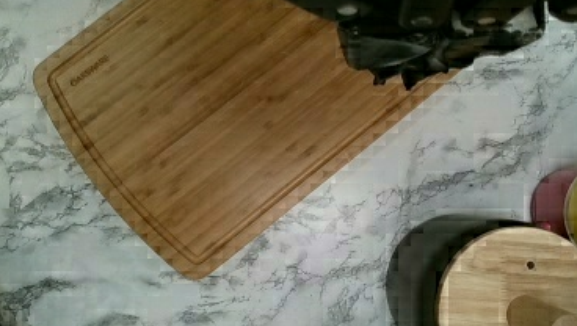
### Give a pixel on the wood-lidded canister, and its distance along the optical axis in centimeters.
(x=519, y=292), 38.7 cm

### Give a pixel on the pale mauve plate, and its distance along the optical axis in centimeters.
I don't see any pale mauve plate in this image.

### Q: distance between the surface at (x=411, y=151) and the surface at (x=220, y=36)? (in centimeters)
roughly 25.1 cm

### Depth to the surface at (x=198, y=107), please. (in centimeters)
roughly 53.5 cm

